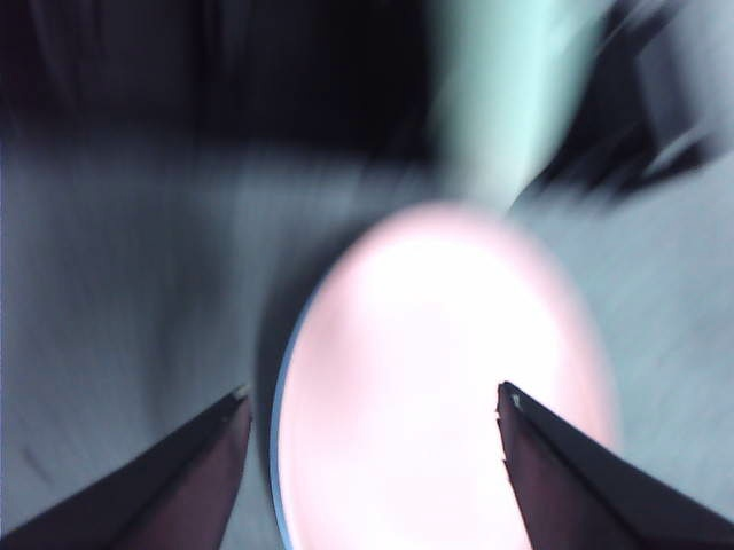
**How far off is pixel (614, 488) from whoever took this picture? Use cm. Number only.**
7.8

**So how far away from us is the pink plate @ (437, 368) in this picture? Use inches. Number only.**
10.7

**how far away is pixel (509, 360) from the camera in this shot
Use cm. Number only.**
29.5

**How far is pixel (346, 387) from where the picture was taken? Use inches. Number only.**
9.6

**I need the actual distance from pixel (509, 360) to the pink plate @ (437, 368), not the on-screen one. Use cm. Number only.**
5.0

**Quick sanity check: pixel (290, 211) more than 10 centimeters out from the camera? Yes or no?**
yes

